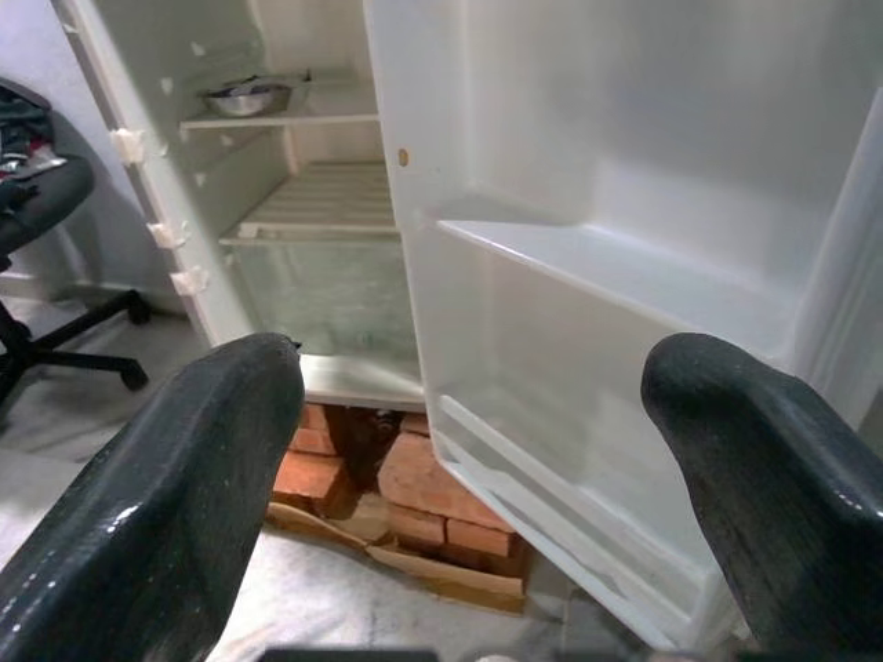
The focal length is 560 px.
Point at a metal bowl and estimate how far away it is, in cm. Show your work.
Position in the image: (265, 99)
Edge pixels: (208, 107), (290, 96)
Span in pixels = √((290 - 208)² + (107 - 96)²) = 83 px
Actual span ≈ 11.7 cm
Distance = focal length × actual span / span in pixels = 560 × 11.7 / 83 = 78.9 cm
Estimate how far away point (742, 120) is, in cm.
32.6
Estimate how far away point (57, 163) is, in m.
1.221
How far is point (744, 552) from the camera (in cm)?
7.5
